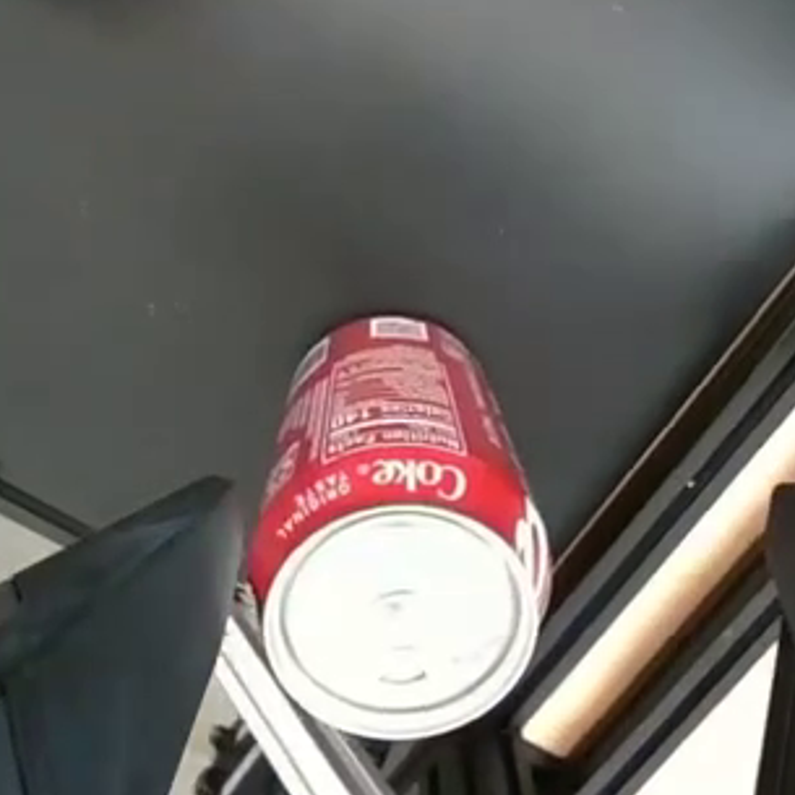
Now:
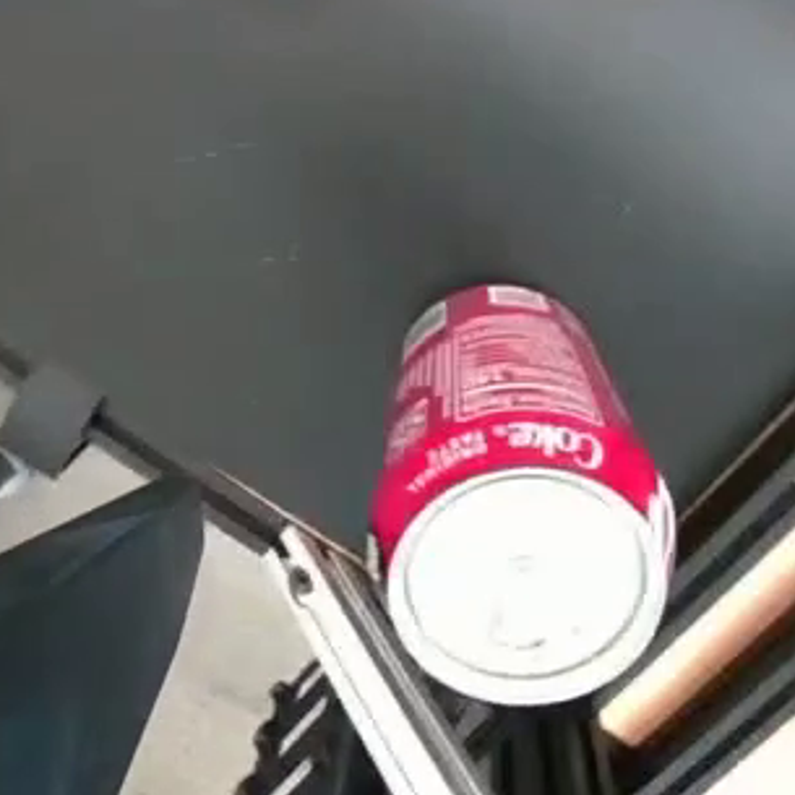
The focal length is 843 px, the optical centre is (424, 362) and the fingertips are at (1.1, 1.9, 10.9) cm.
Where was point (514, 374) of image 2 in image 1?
[382, 409]
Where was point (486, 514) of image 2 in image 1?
[354, 553]
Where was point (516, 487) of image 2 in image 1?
[382, 525]
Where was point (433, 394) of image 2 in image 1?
[305, 436]
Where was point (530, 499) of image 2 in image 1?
[397, 534]
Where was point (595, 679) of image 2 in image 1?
[480, 705]
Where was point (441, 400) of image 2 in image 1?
[311, 441]
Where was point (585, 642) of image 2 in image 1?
[465, 671]
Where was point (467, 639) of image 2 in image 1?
[349, 678]
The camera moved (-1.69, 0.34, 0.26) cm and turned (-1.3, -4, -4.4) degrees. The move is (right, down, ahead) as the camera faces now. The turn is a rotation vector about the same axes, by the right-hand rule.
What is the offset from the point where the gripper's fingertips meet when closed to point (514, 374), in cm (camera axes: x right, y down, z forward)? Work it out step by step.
In image 1: (382, 409)
Lens distortion: small
Without the rotation = (382, 409) rotated by (1.3, 4, 4.4) degrees = (438, 389)
Disparity in x = 438 - 514 = -76 px
Pixels from centre = 438 - 424 = 14 px
Depth = (focal length * move right - pixels from centre * move ahead) / disparity = (843 * (-1.69) - 14 * 0.26) / (-76) = (-1424.67 - 3.64) / (-76) = -1428.31 / (-76) = 18.8 cm
Right of the camera = (x - centre x) * depth / focal length = (514 - 424) * 18.8 / 843 = 2.0 cm
Down from the camera = (y - centre y) * depth / focal length = (374 - 362) * 18.8 / 843 = 0.3 cm
Offset = (right, down, depth) - fingertips = (2.0, 0.3, 18.8) - (1.1, 1.9, 10.9) = (0.9, -1.6, 7.9) cm
Would closing now pinch that exact spot? no
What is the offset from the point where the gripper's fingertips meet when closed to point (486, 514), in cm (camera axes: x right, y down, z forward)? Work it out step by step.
In image 1: (354, 553)
Lens distortion: small
Without the rotation = (354, 553) rotated by (1.3, 4, 4.4) degrees = (400, 529)
Disparity in x = 400 - 486 = -86 px
Pixels from centre = 400 - 424 = -24 px
Depth = (focal length * move right - pixels from centre * move ahead) / disparity = (843 * (-1.69) - (-24) * 0.26) / (-86) = (-1424.67 - (-6.24)) / (-86) = -1418.43 / (-86) = 16.5 cm
Right of the camera = (x - centre x) * depth / focal length = (486 - 424) * 16.5 / 843 = 1.2 cm
Down from the camera = (y - centre y) * depth / focal length = (514 - 362) * 16.5 / 843 = 3.0 cm
Offset = (right, down, depth) - fingertips = (1.2, 3.0, 16.5) - (1.1, 1.9, 10.9) = (0.1, 1.1, 5.6) cm
Would closing now pinch that exact spot? no
